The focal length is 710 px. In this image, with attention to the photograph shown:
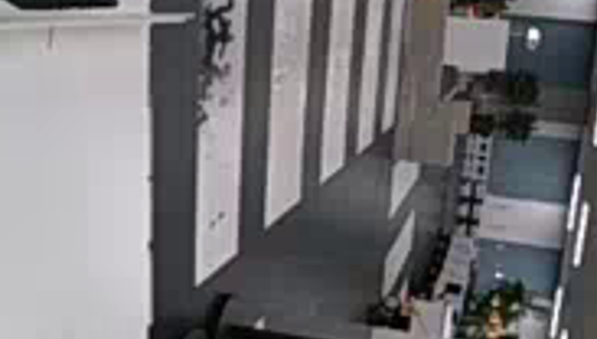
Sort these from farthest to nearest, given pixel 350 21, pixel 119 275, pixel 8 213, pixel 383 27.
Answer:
1. pixel 383 27
2. pixel 350 21
3. pixel 119 275
4. pixel 8 213

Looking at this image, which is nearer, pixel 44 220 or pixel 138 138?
pixel 44 220

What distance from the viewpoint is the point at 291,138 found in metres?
3.59

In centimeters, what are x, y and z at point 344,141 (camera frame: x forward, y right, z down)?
(468.5, 31.4, -18.3)

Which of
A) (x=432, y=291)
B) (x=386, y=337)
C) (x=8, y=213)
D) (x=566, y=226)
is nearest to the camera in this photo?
(x=8, y=213)

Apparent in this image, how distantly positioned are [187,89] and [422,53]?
193.84 inches

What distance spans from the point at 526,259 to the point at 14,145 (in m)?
14.74

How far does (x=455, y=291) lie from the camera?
1032.9 cm

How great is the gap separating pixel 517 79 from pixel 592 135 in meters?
1.94

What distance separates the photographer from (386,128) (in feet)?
20.19

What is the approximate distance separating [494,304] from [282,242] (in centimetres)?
786.6

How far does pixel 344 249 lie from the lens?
16.861 feet

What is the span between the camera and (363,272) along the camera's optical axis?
19.862 feet

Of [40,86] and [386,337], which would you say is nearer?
[40,86]

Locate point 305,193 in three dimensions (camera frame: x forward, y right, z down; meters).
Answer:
(3.948, 0.047, 0.136)

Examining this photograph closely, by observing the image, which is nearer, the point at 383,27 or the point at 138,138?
the point at 138,138

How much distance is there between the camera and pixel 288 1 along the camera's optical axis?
3.29m

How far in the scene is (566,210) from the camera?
13918mm

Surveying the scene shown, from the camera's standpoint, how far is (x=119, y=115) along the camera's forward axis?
2.052 feet

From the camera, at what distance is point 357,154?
16.776ft

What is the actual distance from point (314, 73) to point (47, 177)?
3.33 m

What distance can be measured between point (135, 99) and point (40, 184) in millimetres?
139

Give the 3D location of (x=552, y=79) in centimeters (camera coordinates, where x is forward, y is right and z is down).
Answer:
(1373.7, 508.9, -179.6)
